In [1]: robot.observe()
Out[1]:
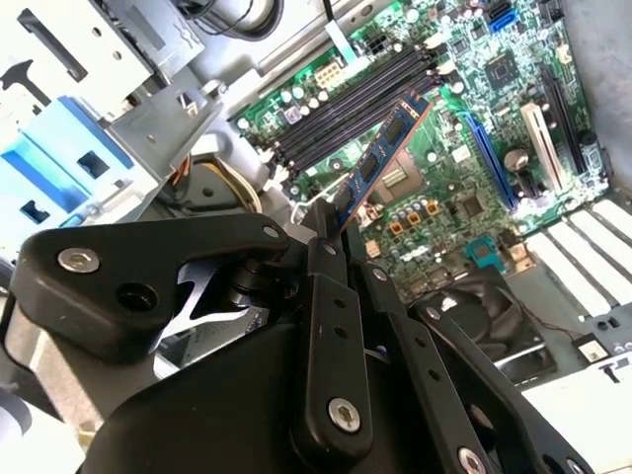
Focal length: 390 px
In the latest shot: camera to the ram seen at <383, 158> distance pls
5.3 inches.

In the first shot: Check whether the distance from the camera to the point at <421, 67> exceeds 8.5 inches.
Yes.

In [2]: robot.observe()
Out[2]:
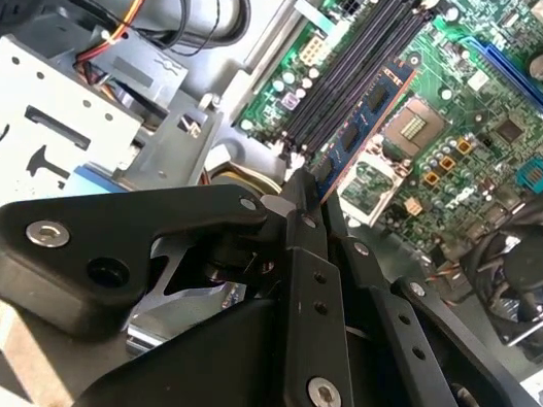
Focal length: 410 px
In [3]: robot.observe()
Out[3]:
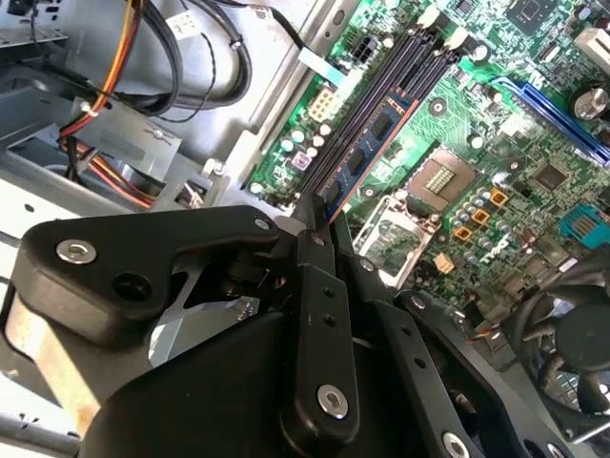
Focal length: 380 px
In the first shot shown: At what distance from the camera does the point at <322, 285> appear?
3.7 inches.

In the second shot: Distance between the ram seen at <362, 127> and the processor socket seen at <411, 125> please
8.5 inches.

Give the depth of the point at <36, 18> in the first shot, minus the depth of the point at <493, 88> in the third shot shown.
-3.6 inches.

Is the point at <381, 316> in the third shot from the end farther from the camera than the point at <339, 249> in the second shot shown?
No.

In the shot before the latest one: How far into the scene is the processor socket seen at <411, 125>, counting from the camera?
12.9 inches.

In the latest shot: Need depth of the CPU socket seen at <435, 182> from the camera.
11.0 inches.

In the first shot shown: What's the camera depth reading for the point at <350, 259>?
4.9 inches.

